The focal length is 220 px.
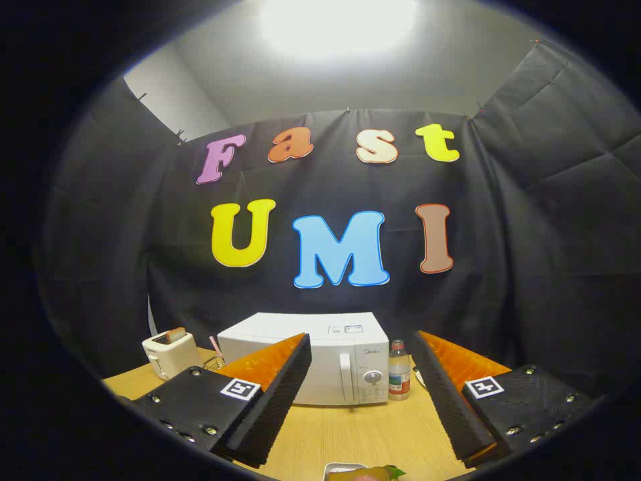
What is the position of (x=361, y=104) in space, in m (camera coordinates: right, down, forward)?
(0.307, -1.503, 1.693)

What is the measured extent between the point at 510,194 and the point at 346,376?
2.897ft

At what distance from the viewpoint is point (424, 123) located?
873 mm

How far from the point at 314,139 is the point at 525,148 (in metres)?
0.912

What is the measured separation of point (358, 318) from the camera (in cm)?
55.9

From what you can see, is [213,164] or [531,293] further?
[213,164]

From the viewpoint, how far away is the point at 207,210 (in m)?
0.914

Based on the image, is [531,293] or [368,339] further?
[531,293]

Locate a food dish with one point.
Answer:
(358, 471)

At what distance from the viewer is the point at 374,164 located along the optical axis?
33.56 inches

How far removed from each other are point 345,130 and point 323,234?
0.595 metres

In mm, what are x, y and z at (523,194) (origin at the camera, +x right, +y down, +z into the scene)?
(722, -214, 522)

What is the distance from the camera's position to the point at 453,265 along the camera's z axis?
2.319 ft

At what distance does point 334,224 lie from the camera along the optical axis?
2.674 ft

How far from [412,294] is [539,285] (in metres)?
0.476

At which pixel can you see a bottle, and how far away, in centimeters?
[399, 379], 38.2 centimeters

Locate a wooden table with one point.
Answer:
(358, 434)

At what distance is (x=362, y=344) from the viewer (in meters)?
0.384

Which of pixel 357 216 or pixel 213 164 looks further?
pixel 213 164

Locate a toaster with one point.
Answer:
(169, 353)

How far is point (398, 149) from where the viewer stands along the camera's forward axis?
85.6cm

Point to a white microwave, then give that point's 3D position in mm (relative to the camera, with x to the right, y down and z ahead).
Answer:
(332, 357), at (12, 271, 386)
